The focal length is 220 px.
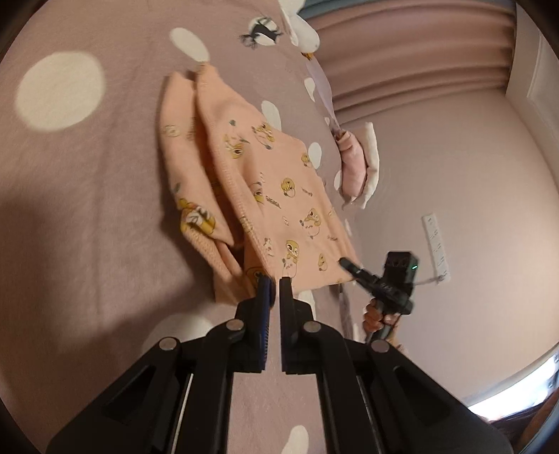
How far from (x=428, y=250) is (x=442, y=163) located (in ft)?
1.930

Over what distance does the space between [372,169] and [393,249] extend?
70.0 centimetres

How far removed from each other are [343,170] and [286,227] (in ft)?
1.681

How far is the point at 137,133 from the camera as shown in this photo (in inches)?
4.31

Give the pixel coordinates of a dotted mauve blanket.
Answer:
[83,209]

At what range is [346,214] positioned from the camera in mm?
806

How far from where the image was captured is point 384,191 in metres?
1.257

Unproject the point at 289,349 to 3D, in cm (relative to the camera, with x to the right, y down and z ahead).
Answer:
(0.4, 4.6, 7.2)

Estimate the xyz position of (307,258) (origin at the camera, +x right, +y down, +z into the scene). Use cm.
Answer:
(3.4, 3.9, 26.7)

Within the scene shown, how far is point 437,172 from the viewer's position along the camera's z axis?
43.14 inches

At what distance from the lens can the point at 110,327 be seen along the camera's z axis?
70 millimetres

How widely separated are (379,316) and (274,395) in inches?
11.41

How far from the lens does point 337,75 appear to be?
1092 millimetres

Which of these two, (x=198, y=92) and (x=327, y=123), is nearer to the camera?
(x=198, y=92)

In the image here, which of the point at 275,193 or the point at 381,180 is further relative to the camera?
the point at 381,180

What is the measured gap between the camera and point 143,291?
94 millimetres

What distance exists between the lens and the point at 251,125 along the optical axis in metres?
0.243

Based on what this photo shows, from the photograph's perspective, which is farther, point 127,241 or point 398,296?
point 398,296
